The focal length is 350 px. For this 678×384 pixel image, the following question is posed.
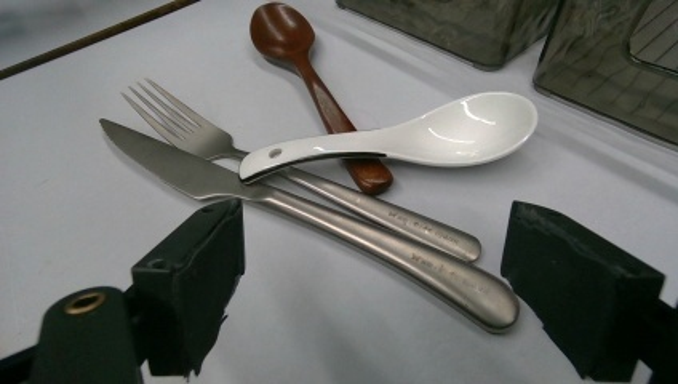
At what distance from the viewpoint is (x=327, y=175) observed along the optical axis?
164 millimetres

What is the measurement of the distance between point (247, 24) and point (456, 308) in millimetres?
258

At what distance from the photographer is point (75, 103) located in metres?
0.230

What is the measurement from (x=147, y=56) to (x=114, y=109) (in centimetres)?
6.2

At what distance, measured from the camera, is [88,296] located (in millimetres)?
60

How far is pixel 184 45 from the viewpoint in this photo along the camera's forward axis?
0.866 feet

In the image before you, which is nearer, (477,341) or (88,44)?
(477,341)

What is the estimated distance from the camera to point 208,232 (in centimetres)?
7.4

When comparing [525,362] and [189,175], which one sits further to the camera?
[189,175]

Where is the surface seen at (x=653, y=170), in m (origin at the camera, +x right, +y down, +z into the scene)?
(0.135, -0.009, 0.148)

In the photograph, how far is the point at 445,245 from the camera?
0.134 metres

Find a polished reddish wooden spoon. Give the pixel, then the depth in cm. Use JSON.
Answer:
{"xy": [309, 68], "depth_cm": 20.5}

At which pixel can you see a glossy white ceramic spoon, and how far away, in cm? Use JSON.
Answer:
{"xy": [416, 140], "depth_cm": 15.8}

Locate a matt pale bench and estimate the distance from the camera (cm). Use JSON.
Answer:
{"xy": [71, 199], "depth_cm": 17.4}

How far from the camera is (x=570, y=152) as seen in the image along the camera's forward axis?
15.9 cm

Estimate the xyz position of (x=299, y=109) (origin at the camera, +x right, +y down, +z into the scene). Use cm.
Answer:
(-2.2, -4.7, 19.8)

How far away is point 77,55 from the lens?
273mm

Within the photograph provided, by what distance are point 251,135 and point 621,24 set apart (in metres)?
0.175

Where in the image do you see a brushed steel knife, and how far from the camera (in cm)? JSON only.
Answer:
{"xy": [320, 216], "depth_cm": 14.5}

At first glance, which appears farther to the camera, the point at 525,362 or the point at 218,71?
the point at 218,71

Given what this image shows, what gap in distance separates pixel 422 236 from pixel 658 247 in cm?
8.5
